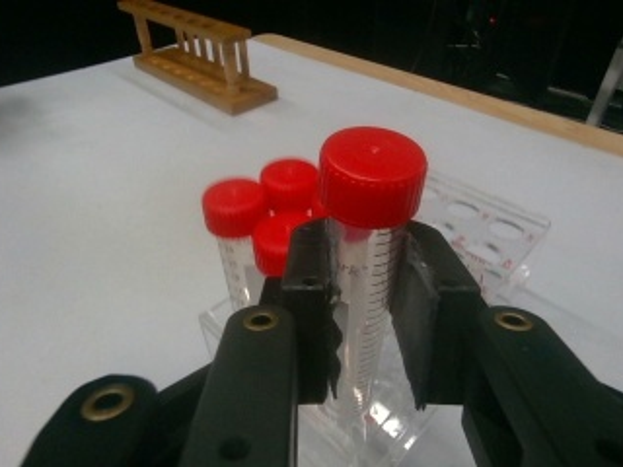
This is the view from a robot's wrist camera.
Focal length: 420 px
To centre the empty wooden tube rack @ (x=193, y=51), which direction would be productive to pan, left or right?
left
Would the empty wooden tube rack @ (x=193, y=51) appear on the right or left if this photo were shown unmirrored?
left
